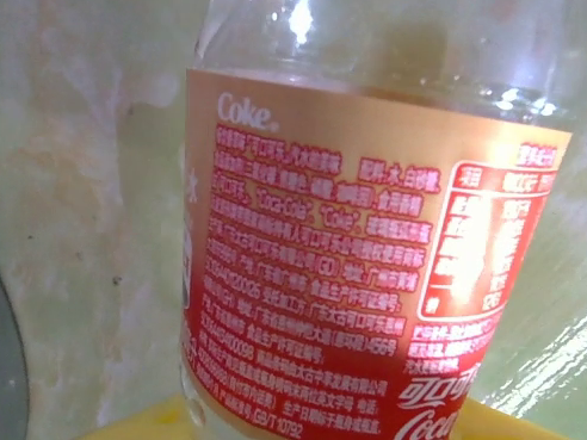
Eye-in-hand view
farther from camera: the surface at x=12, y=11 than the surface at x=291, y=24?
yes
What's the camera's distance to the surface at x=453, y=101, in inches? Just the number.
4.7
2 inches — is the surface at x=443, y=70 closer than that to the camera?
no
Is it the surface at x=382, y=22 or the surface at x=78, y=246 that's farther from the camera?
surface at x=78, y=246
